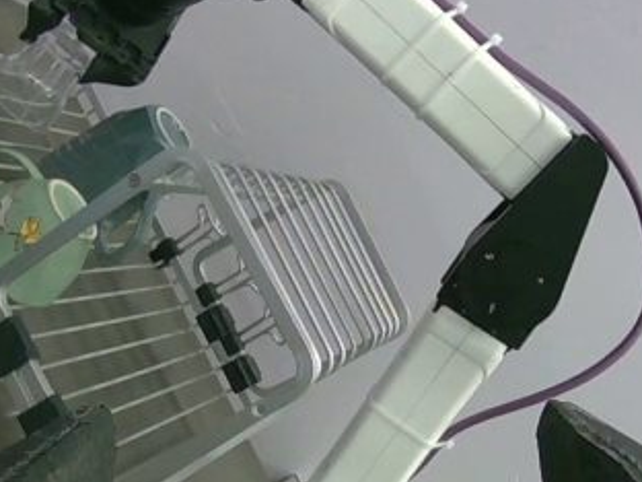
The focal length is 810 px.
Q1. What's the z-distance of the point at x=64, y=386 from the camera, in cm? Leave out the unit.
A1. 62.7

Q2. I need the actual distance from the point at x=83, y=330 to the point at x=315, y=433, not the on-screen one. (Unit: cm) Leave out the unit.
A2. 32.9

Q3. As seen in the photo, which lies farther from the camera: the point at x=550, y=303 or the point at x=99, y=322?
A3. point at x=99, y=322

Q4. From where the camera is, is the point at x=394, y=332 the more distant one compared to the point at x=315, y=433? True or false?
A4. false

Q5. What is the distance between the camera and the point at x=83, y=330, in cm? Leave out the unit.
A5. 69.1

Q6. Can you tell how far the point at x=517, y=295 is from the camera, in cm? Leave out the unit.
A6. 48.6

